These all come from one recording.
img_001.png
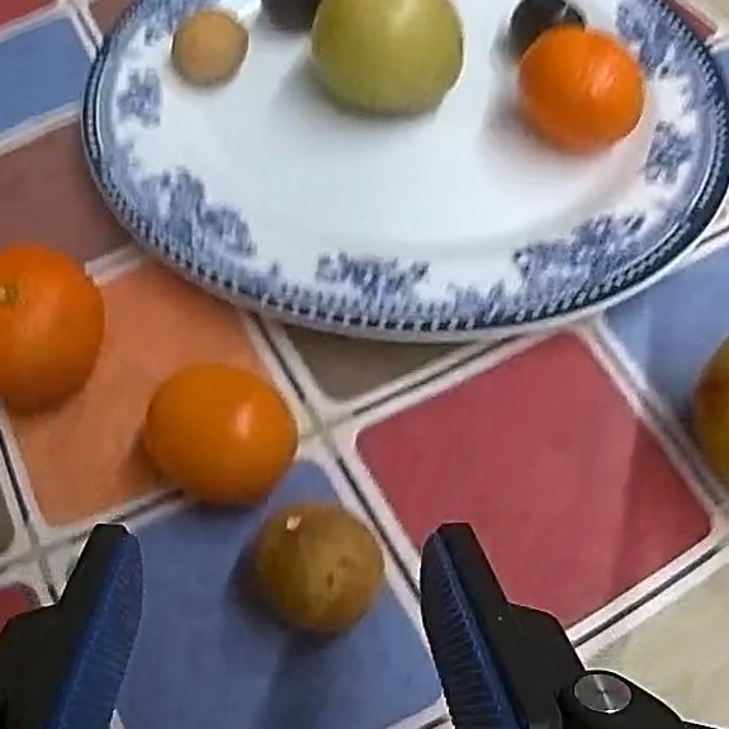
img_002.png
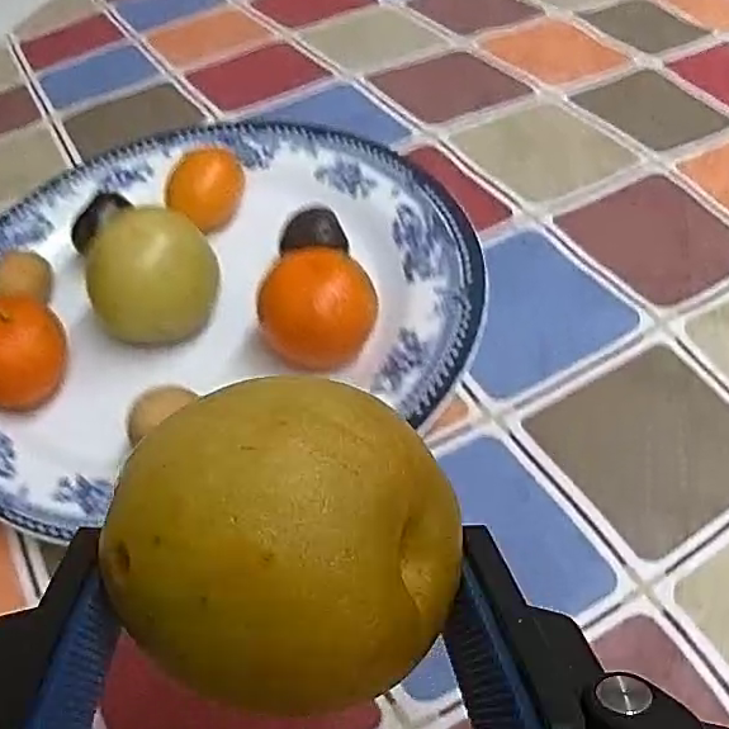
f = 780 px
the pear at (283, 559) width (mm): 49
